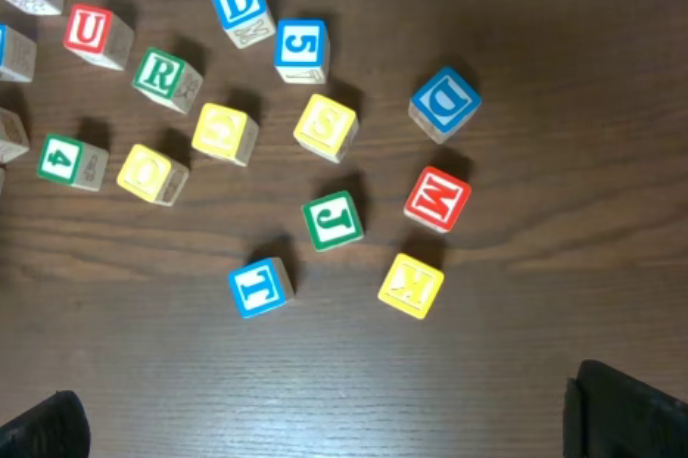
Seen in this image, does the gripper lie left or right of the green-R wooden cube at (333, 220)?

left

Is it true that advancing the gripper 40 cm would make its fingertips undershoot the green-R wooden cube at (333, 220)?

no

